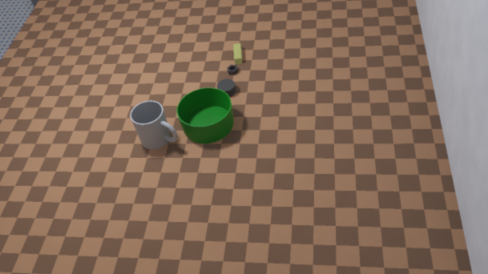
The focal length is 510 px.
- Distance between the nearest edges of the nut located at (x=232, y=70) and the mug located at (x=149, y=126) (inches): 8.8
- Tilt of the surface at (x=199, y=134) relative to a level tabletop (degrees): 88
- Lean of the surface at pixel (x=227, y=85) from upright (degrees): 89
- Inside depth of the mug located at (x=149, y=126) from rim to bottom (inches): 3.2
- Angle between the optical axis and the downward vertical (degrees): 43
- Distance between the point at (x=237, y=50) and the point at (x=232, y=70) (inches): 3.0
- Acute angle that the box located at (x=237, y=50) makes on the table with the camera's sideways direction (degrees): 88
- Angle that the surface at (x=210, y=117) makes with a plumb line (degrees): 90
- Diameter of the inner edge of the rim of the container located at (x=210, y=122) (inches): 4.8
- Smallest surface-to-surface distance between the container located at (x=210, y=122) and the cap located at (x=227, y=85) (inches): 1.2
